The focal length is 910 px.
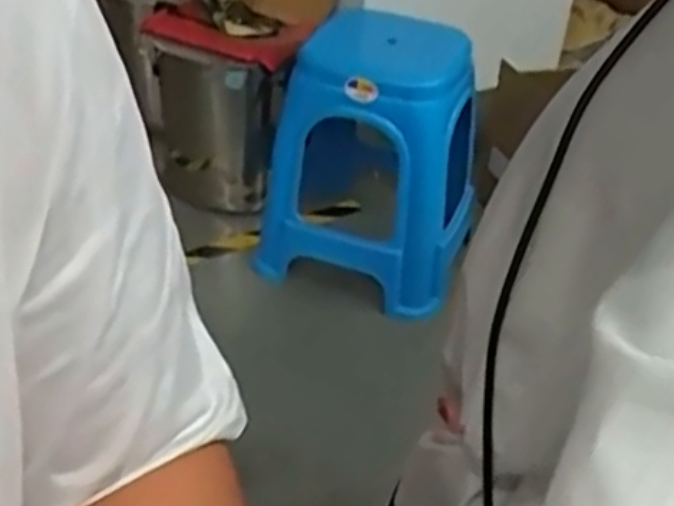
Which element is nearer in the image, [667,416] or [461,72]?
[667,416]

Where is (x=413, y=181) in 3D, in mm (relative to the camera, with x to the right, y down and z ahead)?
(134, -125, 1600)

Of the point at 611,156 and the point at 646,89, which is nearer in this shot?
the point at 646,89

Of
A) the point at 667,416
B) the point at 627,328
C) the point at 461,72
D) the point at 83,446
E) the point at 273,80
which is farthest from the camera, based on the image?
the point at 273,80

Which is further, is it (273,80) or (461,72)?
(273,80)

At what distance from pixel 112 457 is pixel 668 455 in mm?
215

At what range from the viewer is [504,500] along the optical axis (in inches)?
22.69

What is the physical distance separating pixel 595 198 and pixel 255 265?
1356 millimetres

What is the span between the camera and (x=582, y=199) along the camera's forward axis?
0.49 m

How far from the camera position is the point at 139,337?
0.35 metres

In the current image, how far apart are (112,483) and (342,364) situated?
126.5 cm

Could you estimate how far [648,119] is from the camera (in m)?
0.38

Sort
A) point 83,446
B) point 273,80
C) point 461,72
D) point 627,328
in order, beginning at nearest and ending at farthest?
point 627,328, point 83,446, point 461,72, point 273,80

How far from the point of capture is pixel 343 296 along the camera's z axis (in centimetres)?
169.5

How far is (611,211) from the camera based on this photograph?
468 mm

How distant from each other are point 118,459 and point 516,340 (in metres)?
0.26

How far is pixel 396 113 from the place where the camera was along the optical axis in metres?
1.58

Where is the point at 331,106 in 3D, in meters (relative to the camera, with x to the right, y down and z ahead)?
(-0.009, -0.254, 1.594)

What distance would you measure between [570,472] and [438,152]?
4.214 feet

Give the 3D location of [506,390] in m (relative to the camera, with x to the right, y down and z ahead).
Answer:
(0.104, 0.084, 0.554)

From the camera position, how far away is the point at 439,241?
1.64 m

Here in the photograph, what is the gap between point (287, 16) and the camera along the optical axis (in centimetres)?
179.2
